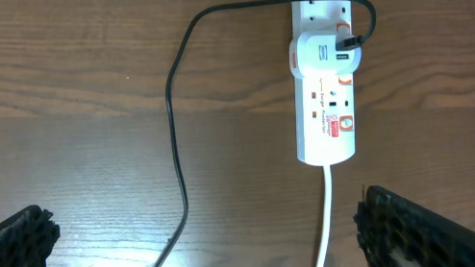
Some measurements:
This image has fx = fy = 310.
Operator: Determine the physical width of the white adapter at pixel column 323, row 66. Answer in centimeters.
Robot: 6.6
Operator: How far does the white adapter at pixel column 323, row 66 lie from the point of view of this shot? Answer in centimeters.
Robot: 32.6
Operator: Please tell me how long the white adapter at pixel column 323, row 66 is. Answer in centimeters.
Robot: 18.9
